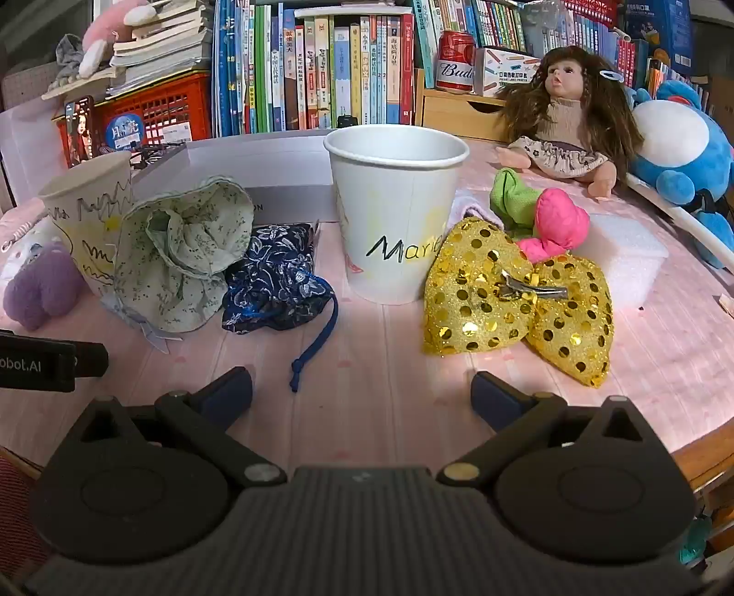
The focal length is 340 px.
> camera to point (243, 340) distance pls
Report lengths in cm. Number only.
17.2
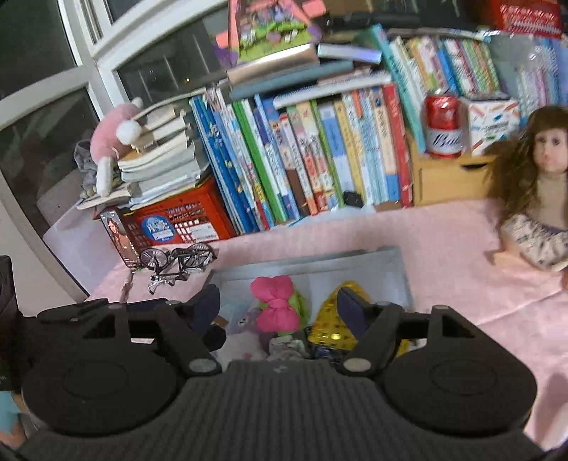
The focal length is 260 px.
> camera to point (147, 187) distance pls
Report lengths in cm. Number only.
48.9
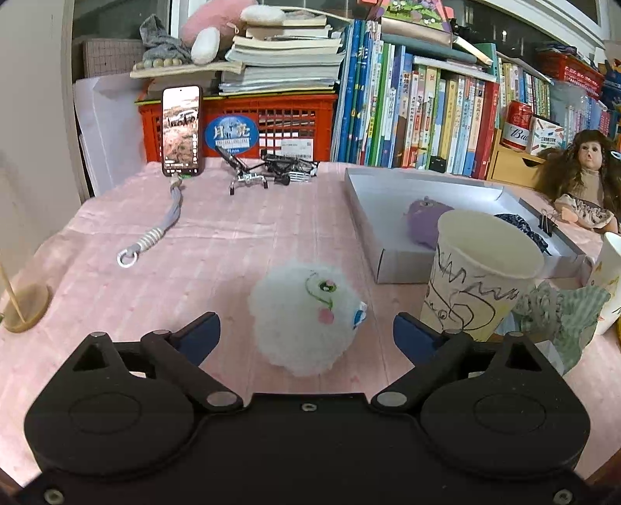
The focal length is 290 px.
> camera to point (388, 30) distance pls
Report lengths in cm. Number only.
43.4
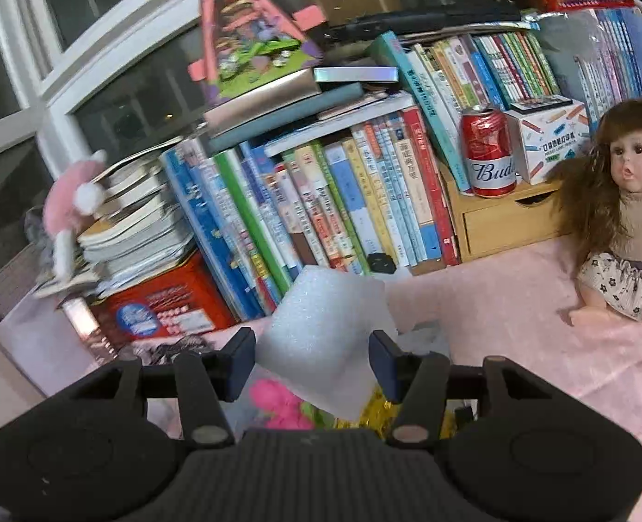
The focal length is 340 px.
> camera to point (27, 324) distance pls
Report lengths in cm. Number only.
47.8
